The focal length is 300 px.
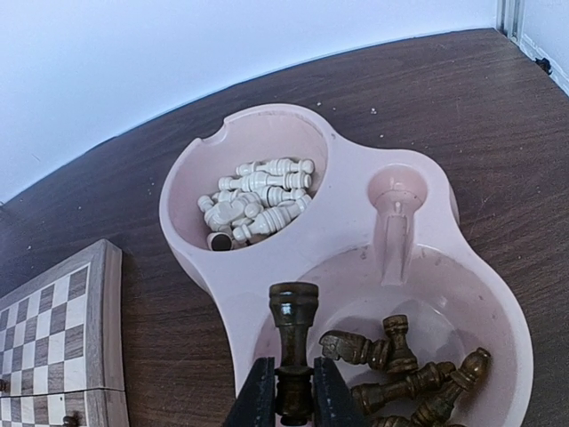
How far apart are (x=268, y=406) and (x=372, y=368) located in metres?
0.097

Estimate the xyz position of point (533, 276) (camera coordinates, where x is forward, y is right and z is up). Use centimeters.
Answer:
(14.6, 15.8, -4.2)

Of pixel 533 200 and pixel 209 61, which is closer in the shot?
pixel 533 200

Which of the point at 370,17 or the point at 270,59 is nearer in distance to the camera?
the point at 370,17

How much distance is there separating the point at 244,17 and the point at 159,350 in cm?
37.7

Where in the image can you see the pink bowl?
(347, 205)

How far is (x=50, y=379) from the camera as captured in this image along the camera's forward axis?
7.22 inches

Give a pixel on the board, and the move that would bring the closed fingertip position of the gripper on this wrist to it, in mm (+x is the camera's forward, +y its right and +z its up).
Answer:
(53, 329), offset (122, -228, -60)

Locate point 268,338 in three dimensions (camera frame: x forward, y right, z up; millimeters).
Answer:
(140, -10, -63)

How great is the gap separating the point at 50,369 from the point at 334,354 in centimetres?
25.7

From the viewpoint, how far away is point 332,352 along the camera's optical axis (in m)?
0.151

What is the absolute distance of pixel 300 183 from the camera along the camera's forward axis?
0.224 m

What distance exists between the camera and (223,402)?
16.8cm

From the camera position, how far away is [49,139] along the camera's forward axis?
0.437 m

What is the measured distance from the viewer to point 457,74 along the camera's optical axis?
26.4 cm

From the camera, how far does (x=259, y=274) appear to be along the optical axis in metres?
0.155

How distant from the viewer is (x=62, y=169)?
0.451 metres

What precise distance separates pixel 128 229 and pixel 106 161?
17.3 centimetres

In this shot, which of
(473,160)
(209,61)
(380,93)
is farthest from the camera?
(209,61)
